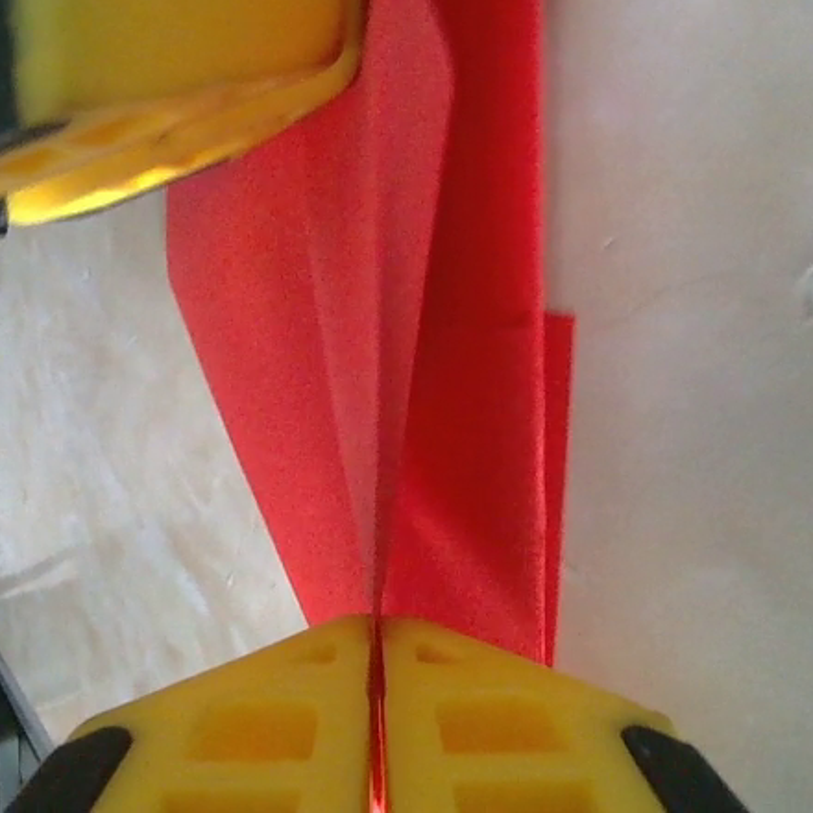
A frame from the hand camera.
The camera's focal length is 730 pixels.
**Question:** What translation, sideways and vertical only, points the jaws at the paper near (411,388)?
**Answer:** right 0.5cm, then up 2.6cm

